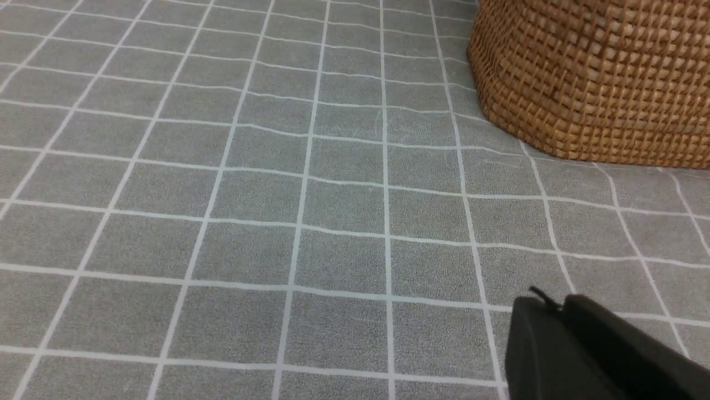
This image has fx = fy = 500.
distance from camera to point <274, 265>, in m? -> 0.247 m
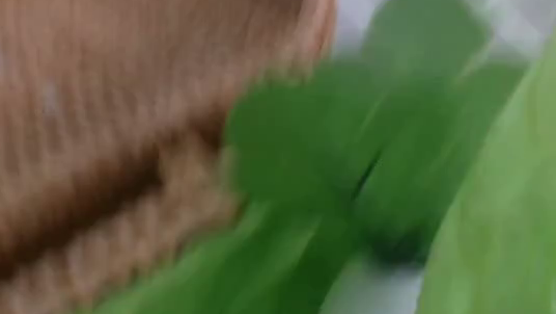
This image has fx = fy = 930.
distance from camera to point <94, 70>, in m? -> 0.314 m
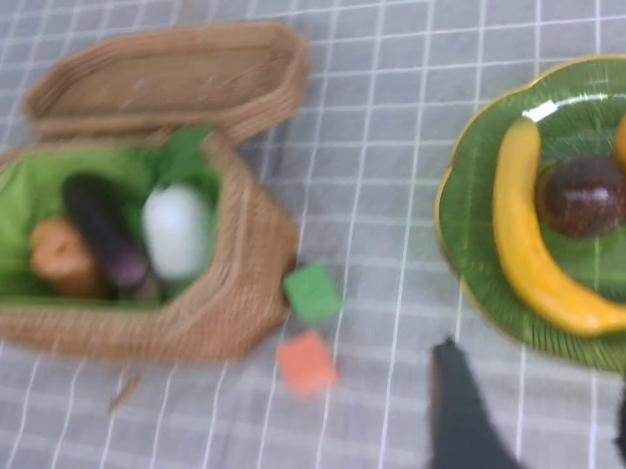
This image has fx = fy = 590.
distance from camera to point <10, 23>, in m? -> 0.814 m
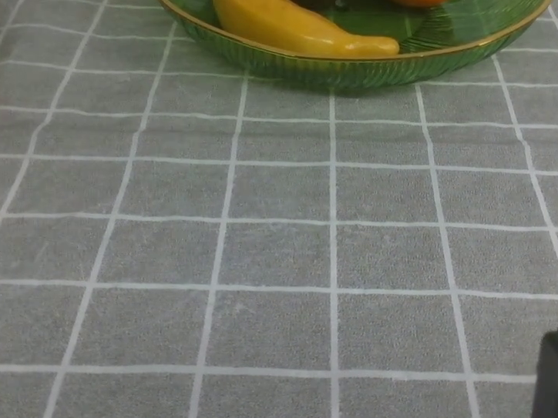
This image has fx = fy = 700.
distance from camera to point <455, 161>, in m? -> 0.335 m
